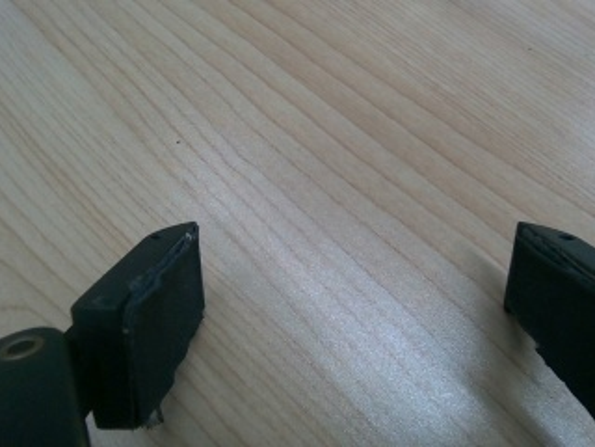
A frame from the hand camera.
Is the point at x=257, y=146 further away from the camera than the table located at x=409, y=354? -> Yes.
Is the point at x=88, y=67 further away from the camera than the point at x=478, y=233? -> Yes.
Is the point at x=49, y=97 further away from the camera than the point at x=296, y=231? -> Yes.
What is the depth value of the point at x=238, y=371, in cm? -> 9.6 centimetres.
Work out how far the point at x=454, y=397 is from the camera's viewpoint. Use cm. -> 9.1 centimetres.
